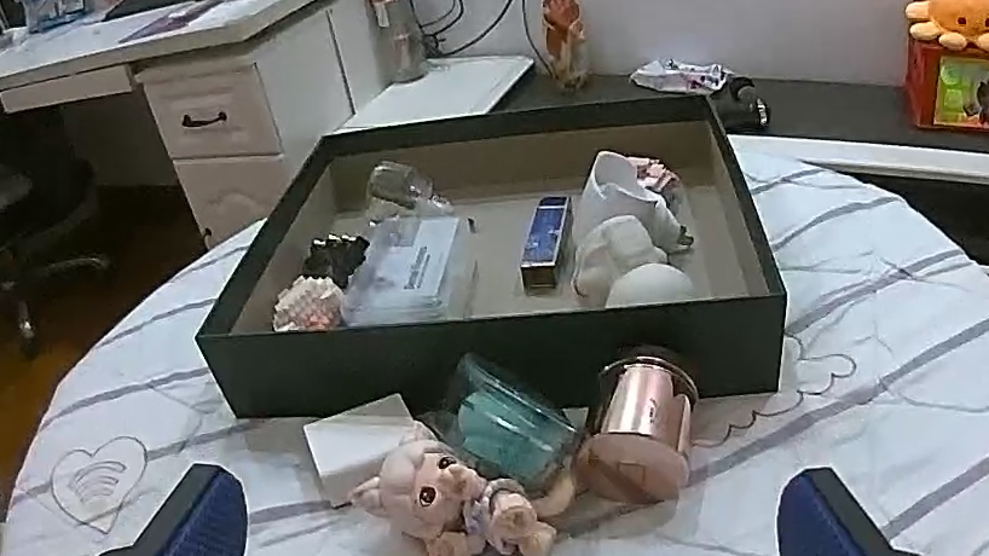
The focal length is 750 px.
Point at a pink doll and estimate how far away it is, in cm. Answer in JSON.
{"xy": [437, 499], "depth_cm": 27.4}
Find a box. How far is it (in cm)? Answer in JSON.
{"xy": [967, 91], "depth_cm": 106.7}
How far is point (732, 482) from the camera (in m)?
0.28
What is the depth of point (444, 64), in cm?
160.2
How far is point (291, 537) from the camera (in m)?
0.30
